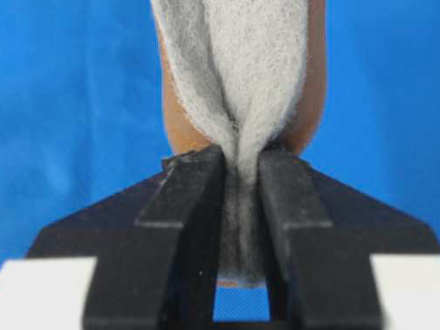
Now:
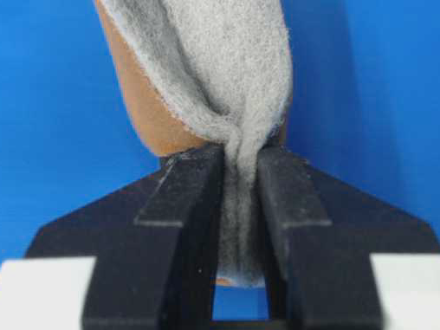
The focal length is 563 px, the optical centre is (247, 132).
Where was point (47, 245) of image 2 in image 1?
on the gripper
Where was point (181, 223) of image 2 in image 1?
on the gripper
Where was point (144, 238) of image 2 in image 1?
on the gripper
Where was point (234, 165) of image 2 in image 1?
moved
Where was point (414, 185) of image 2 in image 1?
out of view
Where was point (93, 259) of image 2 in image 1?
on the gripper
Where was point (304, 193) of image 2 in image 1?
on the gripper
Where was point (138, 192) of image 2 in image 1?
on the gripper
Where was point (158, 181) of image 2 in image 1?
on the gripper
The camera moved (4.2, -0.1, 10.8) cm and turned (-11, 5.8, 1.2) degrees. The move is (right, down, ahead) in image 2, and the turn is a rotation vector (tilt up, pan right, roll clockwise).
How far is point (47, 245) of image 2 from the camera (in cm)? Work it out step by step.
Same point in image 1: it moves with the camera, so can't triangulate
Depth by eye ~ 7.6 cm
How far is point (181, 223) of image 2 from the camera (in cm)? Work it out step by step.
Same point in image 1: it moves with the camera, so can't triangulate
Depth by eye ~ 8.2 cm
